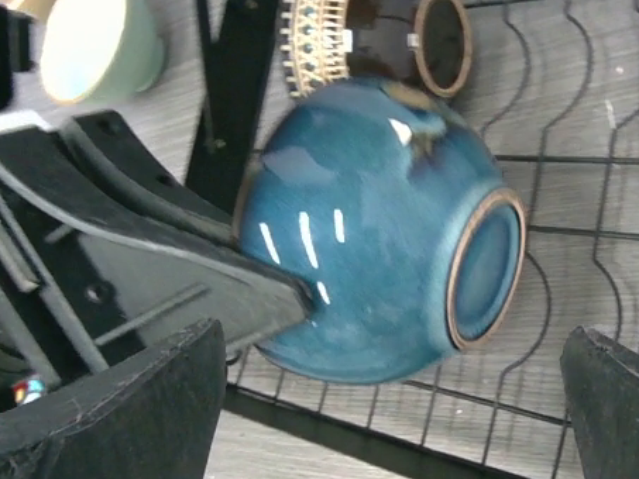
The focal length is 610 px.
Query: Give me the depth of point [105, 137].
Options: 0.11 m | 0.52 m | 1.12 m | 0.24 m
Result: 0.24 m
Query: How far off is point [203, 431] from whoever took this picture?
Options: 0.14 m | 0.06 m | 0.29 m
Result: 0.14 m
Query: Could you estimate how far point [88, 190] is from the camera?
Options: 0.22 m | 0.37 m
Result: 0.22 m
Query: Let me know how far beyond point [453, 458] point [232, 162] sits along the viewing direction.
Options: 0.09 m | 0.17 m
Result: 0.09 m
